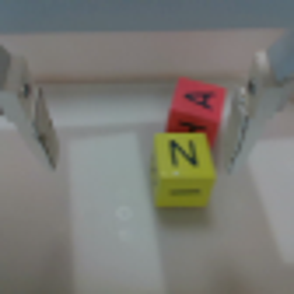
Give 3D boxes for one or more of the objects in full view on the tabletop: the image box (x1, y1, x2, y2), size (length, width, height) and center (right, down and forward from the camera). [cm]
1. yellow letter cube: [150, 133, 217, 206], [3.6, 3.5, 3.4], [2.1, 1.6, 23.2] cm

